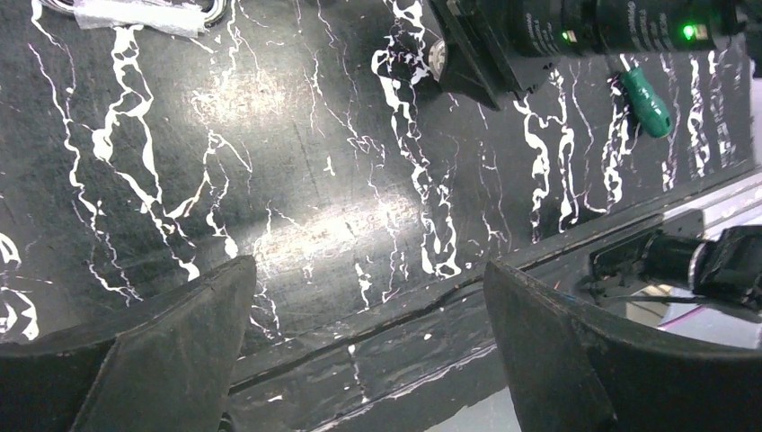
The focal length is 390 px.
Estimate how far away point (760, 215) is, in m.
0.56
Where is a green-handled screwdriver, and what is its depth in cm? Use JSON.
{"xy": [649, 107], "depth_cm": 42.4}
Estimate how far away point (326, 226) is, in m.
0.33
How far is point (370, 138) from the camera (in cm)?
33.2
